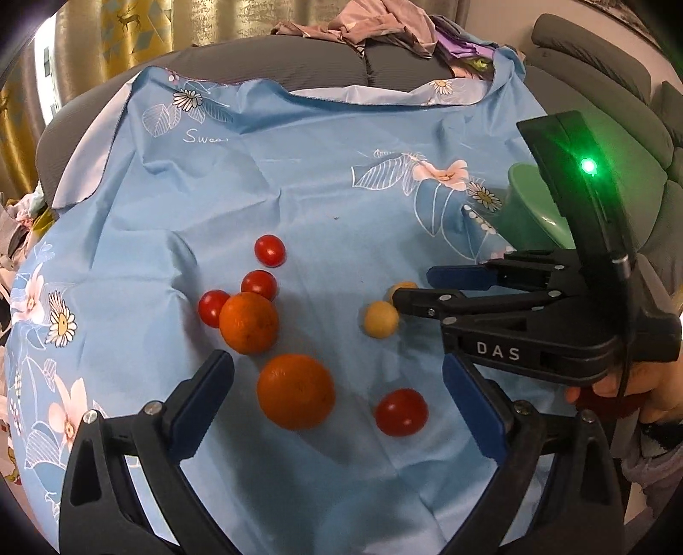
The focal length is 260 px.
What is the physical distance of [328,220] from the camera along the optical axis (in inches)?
10.27

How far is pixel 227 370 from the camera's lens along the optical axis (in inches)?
3.98

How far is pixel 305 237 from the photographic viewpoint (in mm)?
244

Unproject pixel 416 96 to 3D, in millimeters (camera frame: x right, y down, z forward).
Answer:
(168, -414, 471)

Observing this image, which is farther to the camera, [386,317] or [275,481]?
[386,317]

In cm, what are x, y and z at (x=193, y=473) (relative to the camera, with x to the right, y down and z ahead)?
(-9.3, 12.2, 11.0)

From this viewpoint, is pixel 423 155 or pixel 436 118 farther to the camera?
pixel 436 118

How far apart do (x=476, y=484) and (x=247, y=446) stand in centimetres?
13.4

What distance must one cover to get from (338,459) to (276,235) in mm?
196

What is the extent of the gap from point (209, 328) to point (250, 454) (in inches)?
3.72

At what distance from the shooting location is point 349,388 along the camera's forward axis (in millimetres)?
163

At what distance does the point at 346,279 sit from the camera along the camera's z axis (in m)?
0.219

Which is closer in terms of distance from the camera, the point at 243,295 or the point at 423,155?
the point at 243,295

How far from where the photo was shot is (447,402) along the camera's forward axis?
157mm

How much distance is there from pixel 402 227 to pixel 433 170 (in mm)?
133

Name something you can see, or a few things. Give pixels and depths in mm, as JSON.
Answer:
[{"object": "blue floral cloth", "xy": [341, 170], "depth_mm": 270}]

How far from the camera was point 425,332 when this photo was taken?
0.192m

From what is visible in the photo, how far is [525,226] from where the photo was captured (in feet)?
0.636
